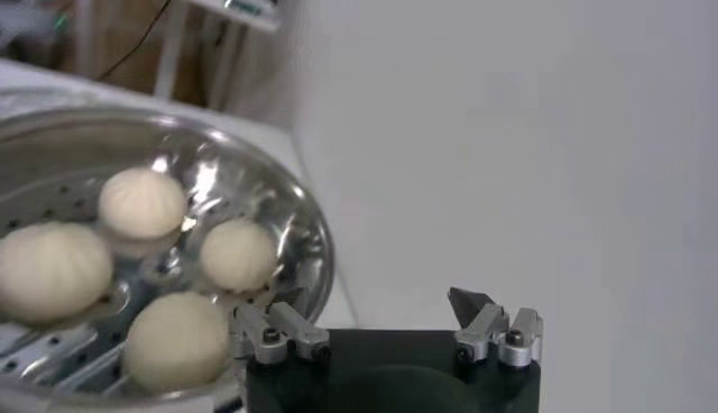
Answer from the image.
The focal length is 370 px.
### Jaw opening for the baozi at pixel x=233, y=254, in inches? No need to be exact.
3 inches

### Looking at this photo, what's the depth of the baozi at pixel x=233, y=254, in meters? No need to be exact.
0.35 meters

